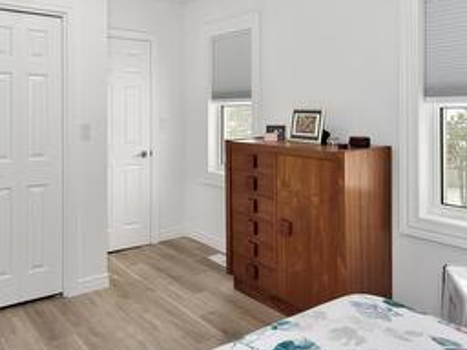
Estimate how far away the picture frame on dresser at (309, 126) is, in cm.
332.0
